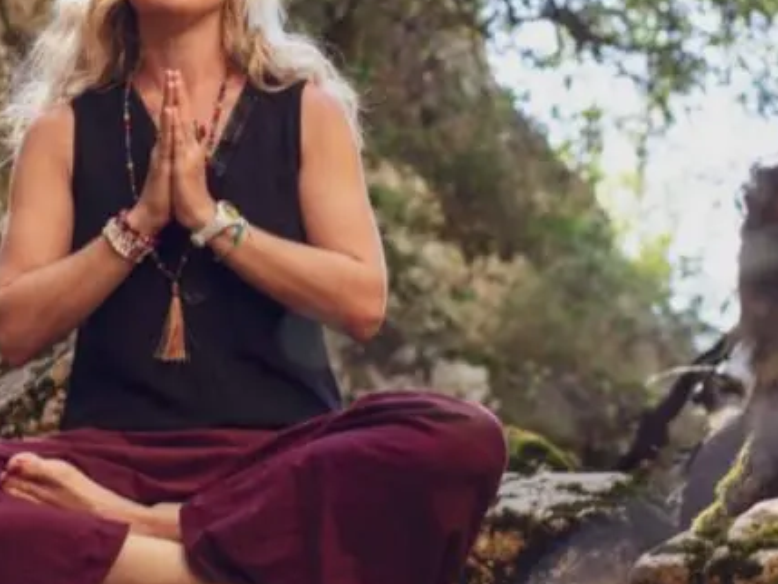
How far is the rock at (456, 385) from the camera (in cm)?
935.9
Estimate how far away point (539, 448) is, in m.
6.137
